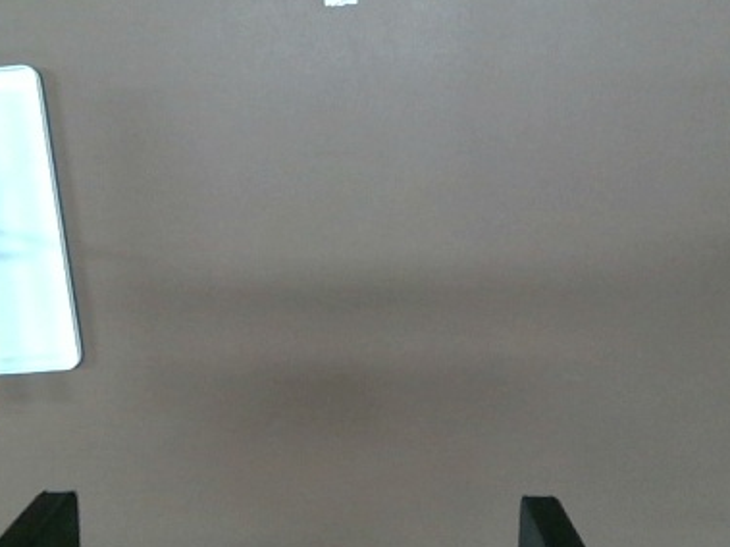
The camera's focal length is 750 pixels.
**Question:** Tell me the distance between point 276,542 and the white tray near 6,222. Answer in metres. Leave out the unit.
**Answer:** 0.340

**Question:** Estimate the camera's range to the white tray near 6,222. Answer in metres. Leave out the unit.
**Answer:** 0.576

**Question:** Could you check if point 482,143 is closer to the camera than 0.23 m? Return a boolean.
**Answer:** False

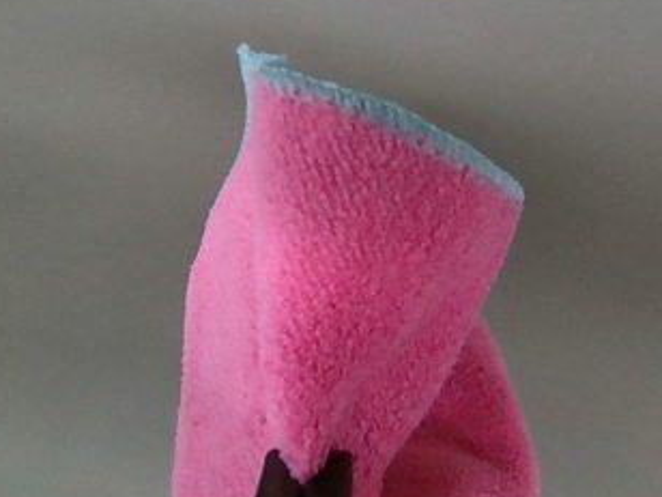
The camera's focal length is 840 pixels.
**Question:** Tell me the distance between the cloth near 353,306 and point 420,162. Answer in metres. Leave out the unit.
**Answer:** 0.032

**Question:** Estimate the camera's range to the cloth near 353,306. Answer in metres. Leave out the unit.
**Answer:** 0.163

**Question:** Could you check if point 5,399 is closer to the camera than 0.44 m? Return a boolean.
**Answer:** False

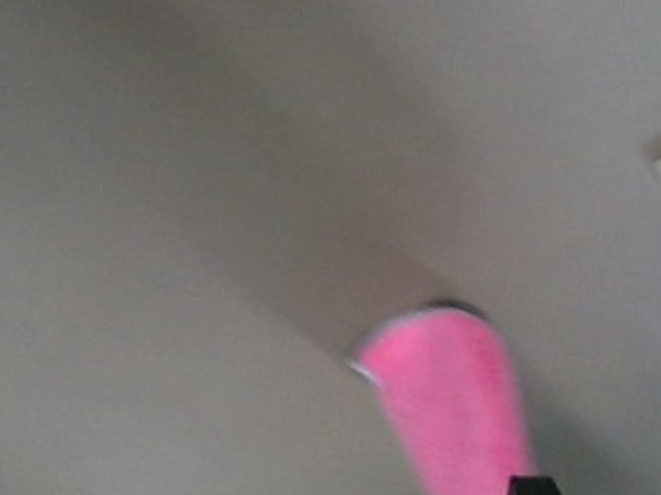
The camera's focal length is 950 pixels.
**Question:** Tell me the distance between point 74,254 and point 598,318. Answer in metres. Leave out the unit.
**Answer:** 0.340

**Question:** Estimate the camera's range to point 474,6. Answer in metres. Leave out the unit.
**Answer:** 0.497

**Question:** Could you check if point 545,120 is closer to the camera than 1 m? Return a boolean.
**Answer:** True

